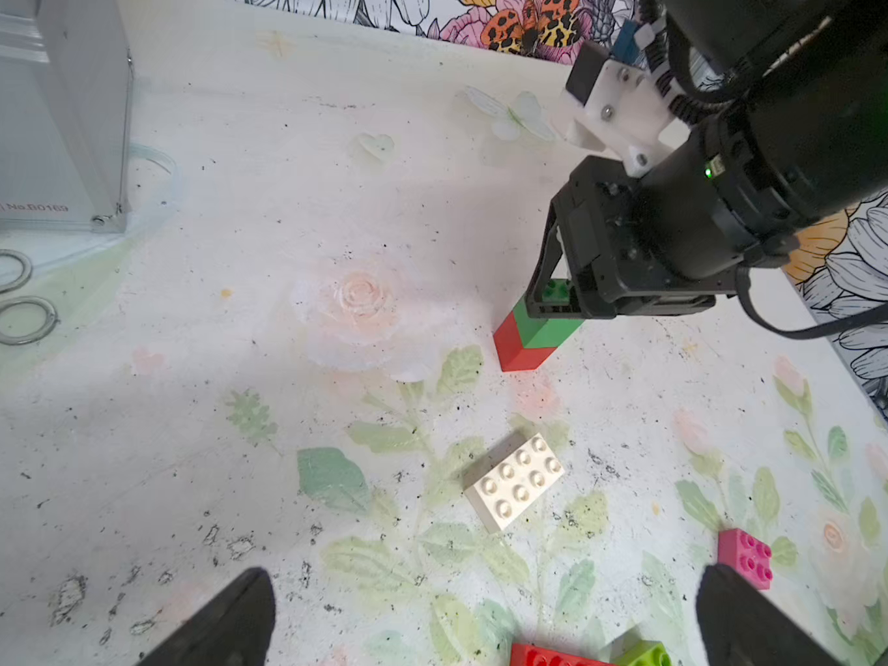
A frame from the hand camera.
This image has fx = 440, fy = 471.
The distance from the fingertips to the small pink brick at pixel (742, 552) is 32.3 cm.
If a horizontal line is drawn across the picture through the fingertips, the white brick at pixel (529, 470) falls above it.
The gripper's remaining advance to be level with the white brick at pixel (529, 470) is 16.7 cm.
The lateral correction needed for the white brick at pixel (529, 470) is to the right.
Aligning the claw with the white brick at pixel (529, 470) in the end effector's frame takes 2.5 cm right and 11.7 cm down.
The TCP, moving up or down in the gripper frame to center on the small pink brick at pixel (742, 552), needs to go 19.6 cm down.
